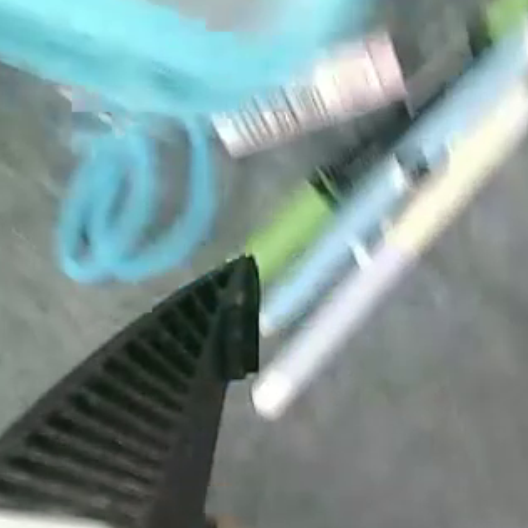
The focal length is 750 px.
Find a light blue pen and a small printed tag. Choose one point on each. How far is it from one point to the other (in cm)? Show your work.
Light blue pen: pixel (510, 60), depth ≈ 23.8 cm
Small printed tag: pixel (358, 77), depth ≈ 23.0 cm
Difference in the image plane ≈ 4.9 cm
Depth difference = 23.8 - 23.0 = 0.8 cm
Distance = √(difference in the image plane² + depth difference²) = √(4.9² + 0.8²) = 5.0 cm
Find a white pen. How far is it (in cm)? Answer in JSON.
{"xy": [492, 139], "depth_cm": 24.0}
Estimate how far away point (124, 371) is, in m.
0.101
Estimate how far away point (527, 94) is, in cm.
24.0
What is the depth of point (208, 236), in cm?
25.3
